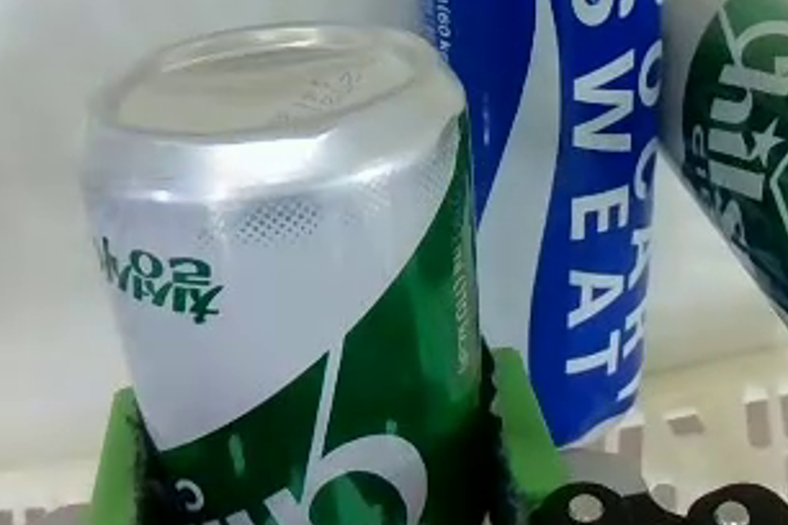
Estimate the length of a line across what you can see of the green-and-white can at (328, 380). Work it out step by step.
True span ≈ 4.7 cm
Endpoints: (138, 394), (480, 370)
Span in the image = √((480 − 138)² + (394 − 370)²) = 343 px
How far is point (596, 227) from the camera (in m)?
0.19
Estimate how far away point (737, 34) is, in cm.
18.6
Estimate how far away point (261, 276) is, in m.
0.10
